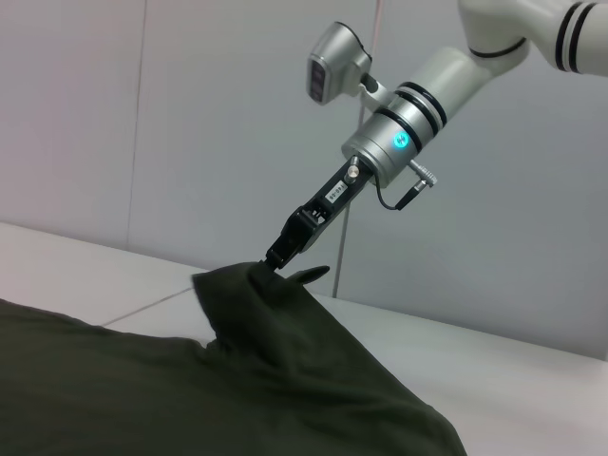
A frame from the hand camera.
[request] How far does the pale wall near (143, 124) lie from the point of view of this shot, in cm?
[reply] 91
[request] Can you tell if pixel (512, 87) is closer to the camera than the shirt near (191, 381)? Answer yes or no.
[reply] no
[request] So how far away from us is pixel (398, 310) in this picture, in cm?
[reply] 83
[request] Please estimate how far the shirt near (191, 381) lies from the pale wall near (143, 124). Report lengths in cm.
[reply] 52
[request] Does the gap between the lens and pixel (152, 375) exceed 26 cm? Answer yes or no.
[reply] yes
